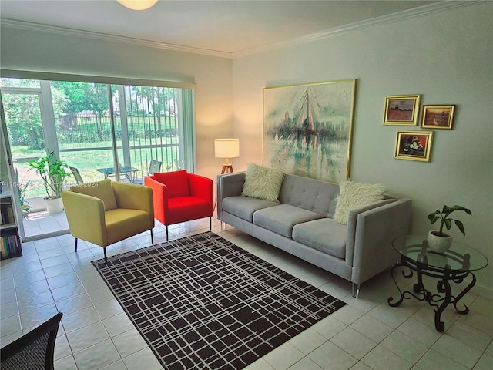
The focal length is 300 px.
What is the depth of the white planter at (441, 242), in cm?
236.5
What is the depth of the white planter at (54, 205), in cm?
493.4
